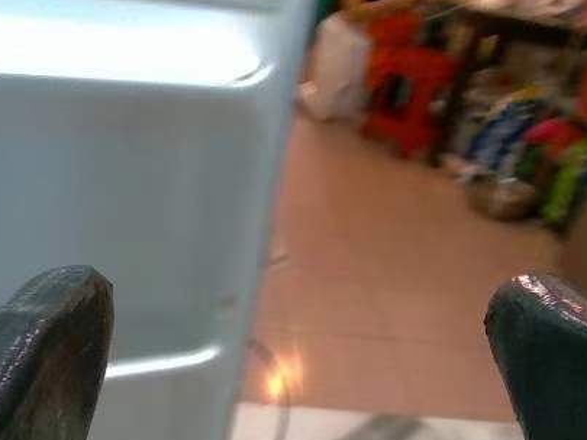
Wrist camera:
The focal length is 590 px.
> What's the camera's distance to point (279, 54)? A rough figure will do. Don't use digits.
Thirty-one centimetres.
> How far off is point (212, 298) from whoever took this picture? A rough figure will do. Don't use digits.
Thirty-nine centimetres.
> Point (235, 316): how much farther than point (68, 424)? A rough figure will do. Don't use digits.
Thirty-two centimetres.
